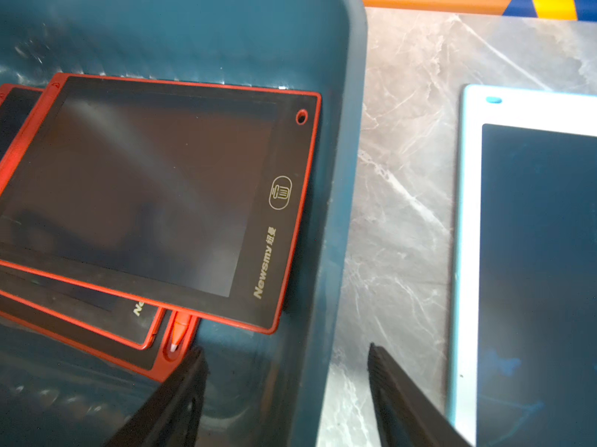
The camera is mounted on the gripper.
**Question:** In the actual world, the storage box at (341, 193) is how far from the point at (572, 45)? Tell me briefly.
**Answer:** approx 9.2 inches

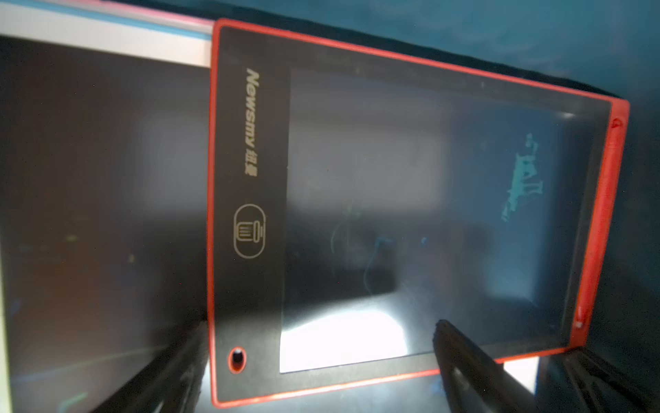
**Question:** In the actual world, the red-framed writing tablet at (411, 196) is how far from the point at (101, 390)? Tell me briefly.
**Answer:** approx 5.7 inches

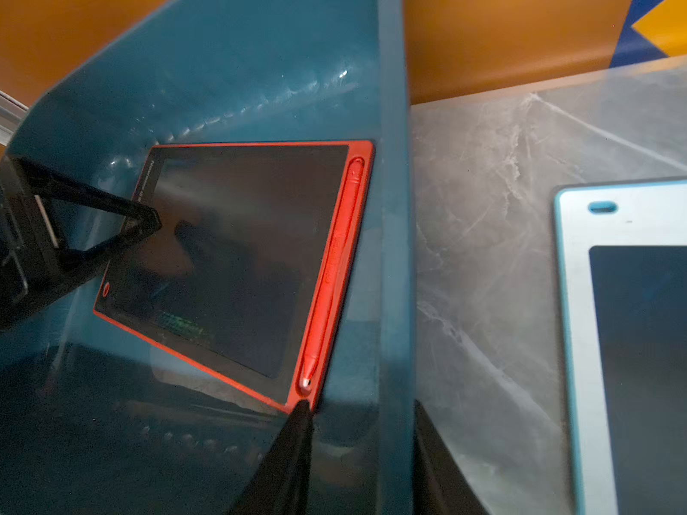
**Question:** In the actual world, the tablet at (232, 249) is how far from the box at (223, 76)? Tell me briefly.
**Answer:** approx 4.3 inches

